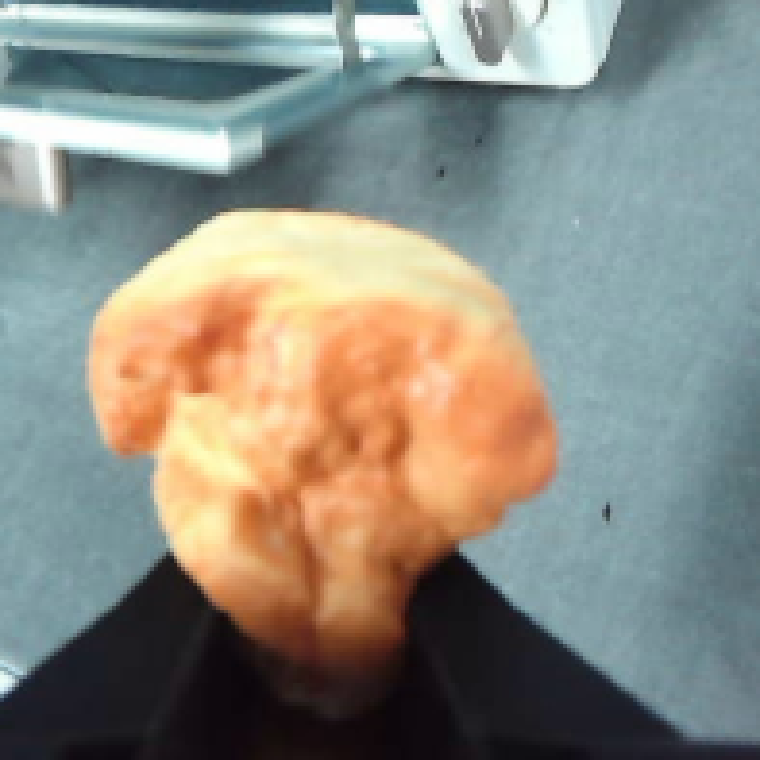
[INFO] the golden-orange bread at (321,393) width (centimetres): 4.3
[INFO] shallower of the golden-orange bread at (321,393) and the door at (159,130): golden-orange bread
